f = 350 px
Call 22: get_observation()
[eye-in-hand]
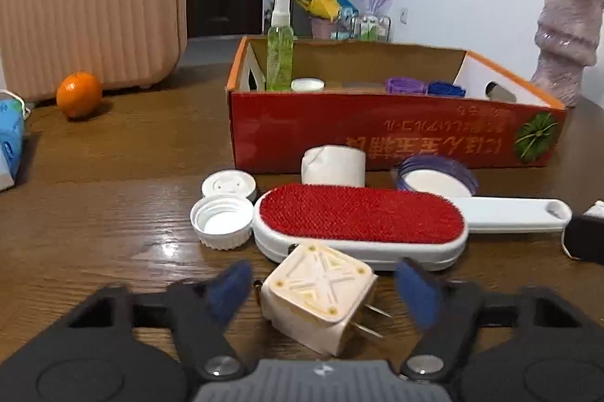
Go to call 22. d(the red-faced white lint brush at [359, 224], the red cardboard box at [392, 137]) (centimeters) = 10.7
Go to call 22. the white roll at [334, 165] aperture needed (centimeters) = 2.6
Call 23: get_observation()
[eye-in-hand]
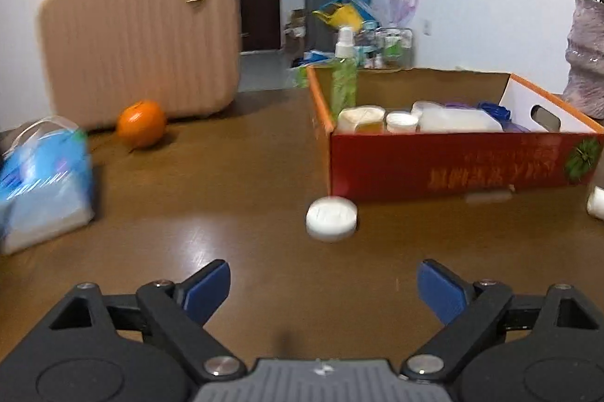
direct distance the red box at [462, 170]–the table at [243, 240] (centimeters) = 20.0
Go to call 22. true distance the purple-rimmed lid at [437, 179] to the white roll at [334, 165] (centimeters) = 10.7
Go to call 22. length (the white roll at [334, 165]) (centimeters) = 4.3
